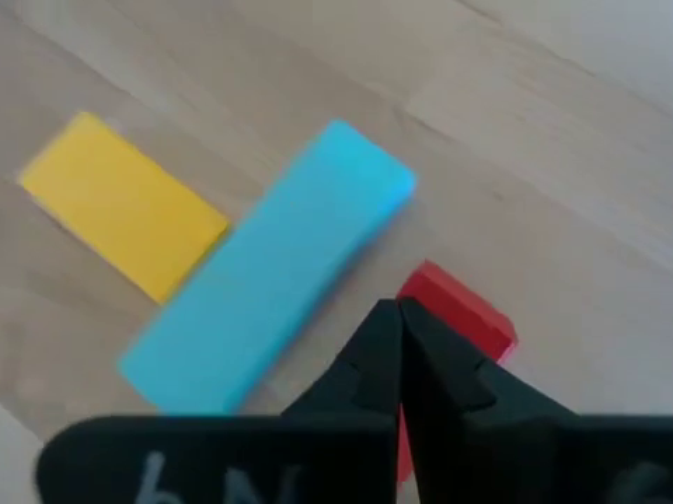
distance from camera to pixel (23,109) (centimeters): 14.8
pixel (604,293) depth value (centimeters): 12.1
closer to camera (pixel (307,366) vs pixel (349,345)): pixel (349,345)
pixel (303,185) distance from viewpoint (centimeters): 11.7
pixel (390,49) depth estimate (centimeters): 14.4
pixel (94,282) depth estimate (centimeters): 13.3
